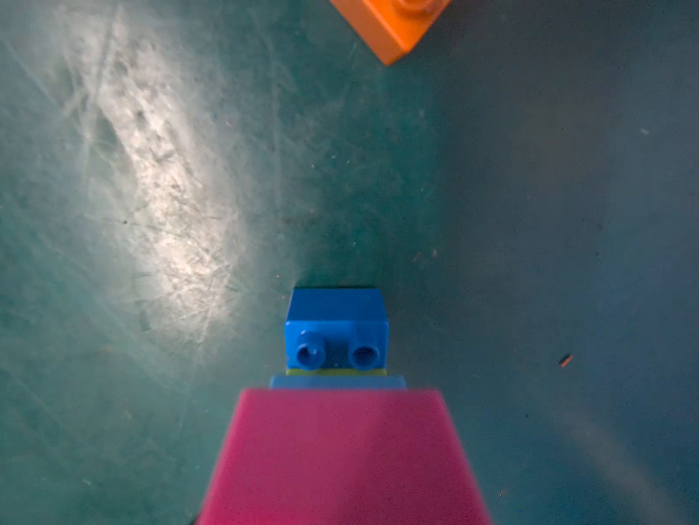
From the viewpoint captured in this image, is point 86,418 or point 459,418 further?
point 459,418

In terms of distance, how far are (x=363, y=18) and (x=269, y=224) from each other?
57 mm

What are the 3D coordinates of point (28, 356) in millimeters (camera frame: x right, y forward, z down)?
(-114, 96, 31)

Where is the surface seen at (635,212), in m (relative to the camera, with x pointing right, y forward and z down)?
(0.103, 0.114, -0.017)

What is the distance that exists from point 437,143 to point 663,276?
11.1cm

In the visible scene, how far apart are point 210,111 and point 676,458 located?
10.80 inches

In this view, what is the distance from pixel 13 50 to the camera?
6.7 cm

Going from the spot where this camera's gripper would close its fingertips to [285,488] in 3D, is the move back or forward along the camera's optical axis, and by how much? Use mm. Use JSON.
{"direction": "back", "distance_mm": 49}

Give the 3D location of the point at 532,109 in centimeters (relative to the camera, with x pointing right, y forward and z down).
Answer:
(5.6, 9.4, -4.4)

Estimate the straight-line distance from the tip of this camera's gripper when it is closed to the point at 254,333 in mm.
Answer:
39

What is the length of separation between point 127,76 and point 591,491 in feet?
0.899

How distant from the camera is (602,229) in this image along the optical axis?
0.375 feet

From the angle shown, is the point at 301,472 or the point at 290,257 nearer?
the point at 301,472

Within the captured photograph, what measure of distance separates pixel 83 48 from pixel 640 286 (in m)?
0.203

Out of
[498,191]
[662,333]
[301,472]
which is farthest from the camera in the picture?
[662,333]

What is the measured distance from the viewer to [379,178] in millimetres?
94

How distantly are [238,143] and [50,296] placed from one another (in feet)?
0.261

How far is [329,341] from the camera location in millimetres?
87

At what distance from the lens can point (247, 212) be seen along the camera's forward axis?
0.298 ft

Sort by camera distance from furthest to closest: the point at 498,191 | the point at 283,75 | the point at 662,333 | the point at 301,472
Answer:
1. the point at 662,333
2. the point at 498,191
3. the point at 283,75
4. the point at 301,472

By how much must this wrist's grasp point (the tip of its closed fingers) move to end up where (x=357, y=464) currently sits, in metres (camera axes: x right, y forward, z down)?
(0.008, -0.045, -0.016)

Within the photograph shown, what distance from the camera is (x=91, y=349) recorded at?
9.9 centimetres

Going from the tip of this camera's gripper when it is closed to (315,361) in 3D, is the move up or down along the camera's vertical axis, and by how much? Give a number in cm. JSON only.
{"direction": "up", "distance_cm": 2.2}

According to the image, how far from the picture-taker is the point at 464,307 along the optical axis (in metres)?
0.117

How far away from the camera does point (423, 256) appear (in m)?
0.107

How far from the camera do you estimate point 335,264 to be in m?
0.102
